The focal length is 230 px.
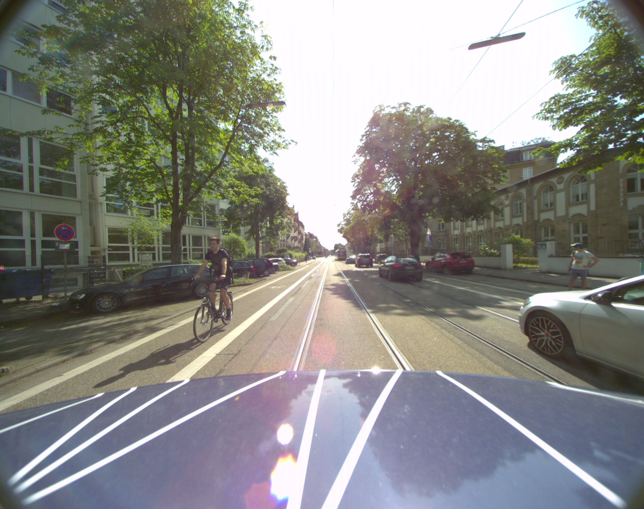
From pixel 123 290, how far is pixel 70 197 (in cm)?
993

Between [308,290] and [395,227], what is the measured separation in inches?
1013

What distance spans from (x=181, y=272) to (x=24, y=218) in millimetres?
10866

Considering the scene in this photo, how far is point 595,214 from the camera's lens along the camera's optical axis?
16115 mm

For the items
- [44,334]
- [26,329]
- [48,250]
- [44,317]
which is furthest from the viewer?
[48,250]

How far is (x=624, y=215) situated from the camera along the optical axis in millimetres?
15076

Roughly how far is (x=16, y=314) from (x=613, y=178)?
31.7m

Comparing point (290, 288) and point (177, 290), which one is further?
point (290, 288)

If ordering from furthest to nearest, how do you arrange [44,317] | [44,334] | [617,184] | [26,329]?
[617,184] → [44,317] → [26,329] → [44,334]

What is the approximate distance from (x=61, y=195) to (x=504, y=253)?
2818 cm

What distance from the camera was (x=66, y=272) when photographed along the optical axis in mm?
12161

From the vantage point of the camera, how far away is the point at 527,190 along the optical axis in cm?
2160

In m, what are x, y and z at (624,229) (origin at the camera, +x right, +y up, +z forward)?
(20.09, 1.84, 15.08)

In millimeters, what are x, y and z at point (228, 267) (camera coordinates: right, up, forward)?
(-2196, -232, 5246)

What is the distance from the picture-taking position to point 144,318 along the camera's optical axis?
22.4 ft

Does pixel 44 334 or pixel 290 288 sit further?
pixel 290 288

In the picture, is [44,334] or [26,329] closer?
[44,334]

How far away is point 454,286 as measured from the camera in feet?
36.0

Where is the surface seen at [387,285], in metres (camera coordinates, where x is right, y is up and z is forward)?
(3.33, -1.49, 11.73)

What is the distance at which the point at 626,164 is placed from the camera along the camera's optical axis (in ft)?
22.4

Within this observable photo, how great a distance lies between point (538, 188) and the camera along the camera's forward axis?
20.5m

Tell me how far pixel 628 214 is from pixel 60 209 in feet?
113

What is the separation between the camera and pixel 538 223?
67.5 feet
